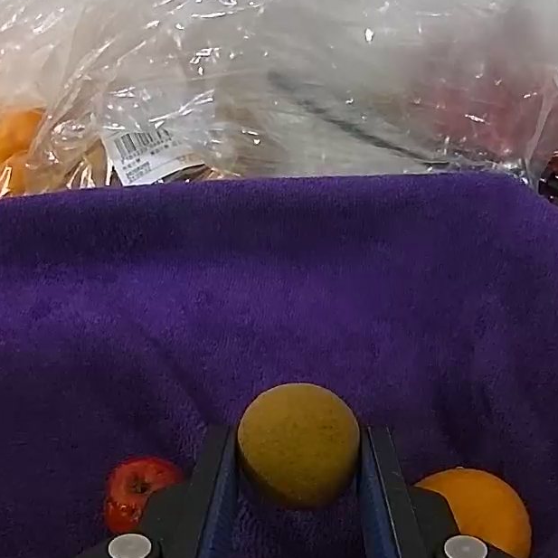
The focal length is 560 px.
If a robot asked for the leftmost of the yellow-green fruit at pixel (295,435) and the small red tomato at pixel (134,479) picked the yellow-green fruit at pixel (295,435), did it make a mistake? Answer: yes
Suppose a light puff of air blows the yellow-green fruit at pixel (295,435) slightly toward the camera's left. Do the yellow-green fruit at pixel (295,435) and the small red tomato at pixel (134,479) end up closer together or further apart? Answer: closer together
